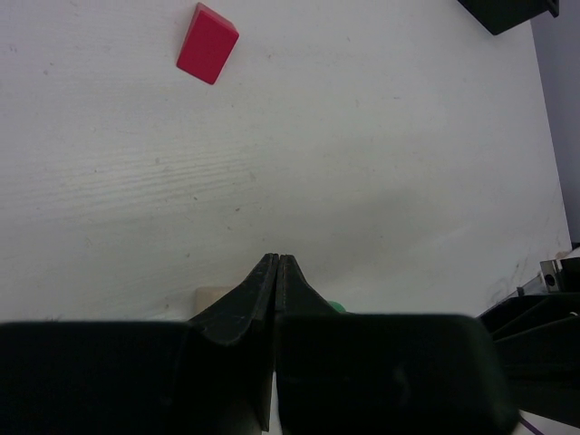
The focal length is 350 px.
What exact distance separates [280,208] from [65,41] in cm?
17.8

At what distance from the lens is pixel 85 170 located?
8.31 inches

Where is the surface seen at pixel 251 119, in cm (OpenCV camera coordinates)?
(-3.5, -8.0, 28.0)

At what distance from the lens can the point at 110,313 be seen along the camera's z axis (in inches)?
8.30

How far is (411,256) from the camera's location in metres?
0.372

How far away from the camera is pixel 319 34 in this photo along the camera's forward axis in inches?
12.97

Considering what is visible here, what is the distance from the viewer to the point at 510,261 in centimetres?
49.0

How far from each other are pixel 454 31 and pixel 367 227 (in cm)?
32.1

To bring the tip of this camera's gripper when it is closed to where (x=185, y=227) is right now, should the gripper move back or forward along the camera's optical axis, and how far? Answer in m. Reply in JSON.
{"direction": "forward", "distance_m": 0.094}

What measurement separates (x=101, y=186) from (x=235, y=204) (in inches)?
3.53

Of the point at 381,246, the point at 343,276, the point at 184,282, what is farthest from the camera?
the point at 381,246

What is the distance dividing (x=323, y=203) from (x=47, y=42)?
0.726ft

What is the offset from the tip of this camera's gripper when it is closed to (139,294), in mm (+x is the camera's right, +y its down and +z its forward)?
(-90, 22, 73)

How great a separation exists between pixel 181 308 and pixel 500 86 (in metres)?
0.546

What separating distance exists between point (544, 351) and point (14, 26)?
31.1cm

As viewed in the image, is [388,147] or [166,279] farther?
[388,147]

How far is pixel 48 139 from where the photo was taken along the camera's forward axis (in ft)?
0.662

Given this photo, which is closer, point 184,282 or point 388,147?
point 184,282

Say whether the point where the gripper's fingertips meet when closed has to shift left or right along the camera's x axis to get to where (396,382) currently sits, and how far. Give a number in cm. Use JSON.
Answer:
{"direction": "right", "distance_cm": 1.7}

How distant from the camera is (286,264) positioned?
0.424 feet

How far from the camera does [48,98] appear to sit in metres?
0.204

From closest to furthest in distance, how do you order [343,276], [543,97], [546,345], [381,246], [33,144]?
[546,345] < [33,144] < [343,276] < [381,246] < [543,97]

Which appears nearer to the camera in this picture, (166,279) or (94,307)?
(94,307)

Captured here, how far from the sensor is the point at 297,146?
0.993ft

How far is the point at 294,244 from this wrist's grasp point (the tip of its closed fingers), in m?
0.143

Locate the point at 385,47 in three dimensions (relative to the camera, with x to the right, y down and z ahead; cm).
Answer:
(9.8, -18.8, 38.2)

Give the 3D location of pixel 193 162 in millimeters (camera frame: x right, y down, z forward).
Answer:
(-72, -41, 250)
